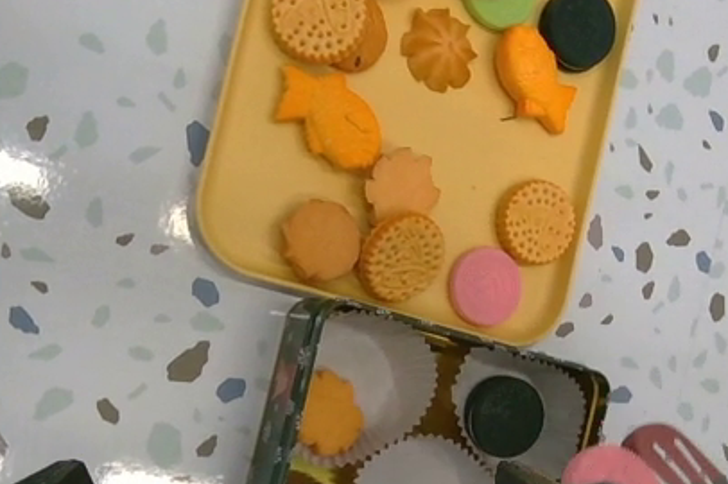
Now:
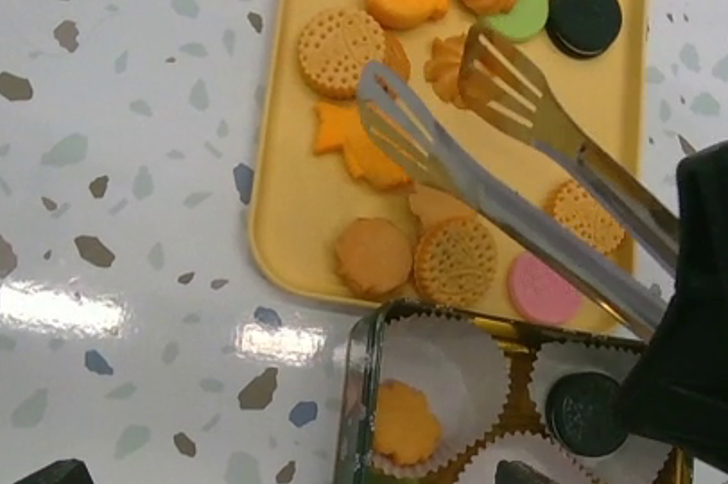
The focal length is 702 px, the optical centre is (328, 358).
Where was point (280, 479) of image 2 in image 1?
[201, 452]
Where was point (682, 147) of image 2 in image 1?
[639, 159]
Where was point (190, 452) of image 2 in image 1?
[113, 419]
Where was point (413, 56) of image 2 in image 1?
[392, 25]
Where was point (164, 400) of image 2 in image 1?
[90, 365]
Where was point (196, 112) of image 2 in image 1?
[152, 55]
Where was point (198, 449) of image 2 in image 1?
[121, 416]
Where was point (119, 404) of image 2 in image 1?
[42, 364]
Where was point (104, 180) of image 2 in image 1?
[44, 121]
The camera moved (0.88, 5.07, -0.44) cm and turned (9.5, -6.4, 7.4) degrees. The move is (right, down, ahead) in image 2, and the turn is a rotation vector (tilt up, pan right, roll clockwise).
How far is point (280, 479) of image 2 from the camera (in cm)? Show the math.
In image 1: (201, 452)
Lens distortion: small
Without the rotation = (201, 452) rotated by (-9.5, 6.4, -7.4) degrees = (298, 583)
Disparity in y = 583 - 479 = 104 px
Pixels from centre = 583 - 358 = 225 px
Depth = (focal length · move down - pixels from centre · move ahead) / disparity = (702 · 5.07 - 225 · (-0.44)) / 104 = (3559.14 - (-99)) / 104 = 3658.14 / 104 = 35.2 cm
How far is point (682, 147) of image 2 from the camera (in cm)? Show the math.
In image 1: (639, 159)
Lens distortion: small
Without the rotation = (639, 159) rotated by (-9.5, 6.4, -7.4) degrees = (702, 229)
Disparity in y = 229 - 147 = 82 px
Pixels from centre = 229 - 358 = -129 px
Depth = (focal length · move down - pixels from centre · move ahead) / disparity = (702 · 5.07 - (-129) · (-0.44)) / 82 = (3559.14 - 56.76) / 82 = 3502.38 / 82 = 42.7 cm
